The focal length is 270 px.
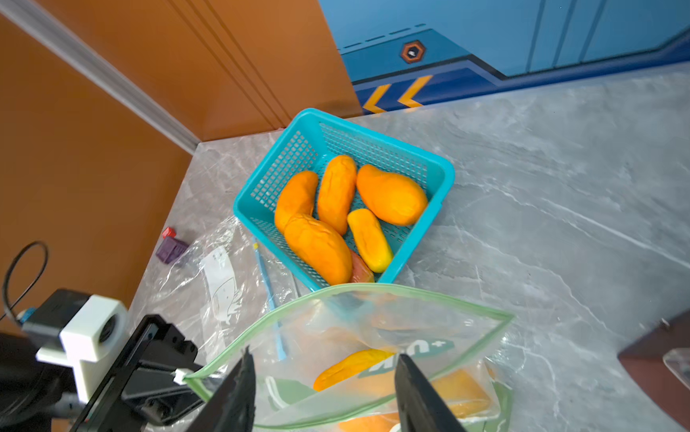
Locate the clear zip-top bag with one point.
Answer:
(365, 313)

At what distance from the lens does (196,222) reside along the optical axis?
2.346 ft

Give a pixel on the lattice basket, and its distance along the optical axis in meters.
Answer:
(443, 177), 0.400 meters

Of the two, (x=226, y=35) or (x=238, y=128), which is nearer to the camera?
(x=226, y=35)

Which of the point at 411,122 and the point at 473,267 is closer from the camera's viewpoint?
the point at 473,267

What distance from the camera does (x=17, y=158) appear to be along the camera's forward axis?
52.0cm

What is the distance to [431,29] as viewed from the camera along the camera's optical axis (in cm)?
47.1

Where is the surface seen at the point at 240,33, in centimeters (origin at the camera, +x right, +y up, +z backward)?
(-21.1, 33.9, -51.8)

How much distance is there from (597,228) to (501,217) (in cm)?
11.2

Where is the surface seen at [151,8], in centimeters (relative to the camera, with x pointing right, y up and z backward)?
(-38.3, 38.0, -49.8)

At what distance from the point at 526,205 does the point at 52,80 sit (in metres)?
1.013

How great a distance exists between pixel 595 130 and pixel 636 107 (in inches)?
2.39

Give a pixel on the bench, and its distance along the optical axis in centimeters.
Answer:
(570, 189), 42.9 centimeters

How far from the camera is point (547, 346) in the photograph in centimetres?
36.7

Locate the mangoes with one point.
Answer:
(391, 195)

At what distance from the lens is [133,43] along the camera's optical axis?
57.6 cm

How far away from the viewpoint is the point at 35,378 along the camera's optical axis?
0.202 m

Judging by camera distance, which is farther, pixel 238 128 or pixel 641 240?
pixel 238 128

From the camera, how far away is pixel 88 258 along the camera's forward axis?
630 mm

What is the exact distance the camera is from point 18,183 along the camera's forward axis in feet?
1.709

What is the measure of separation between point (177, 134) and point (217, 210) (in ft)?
1.096
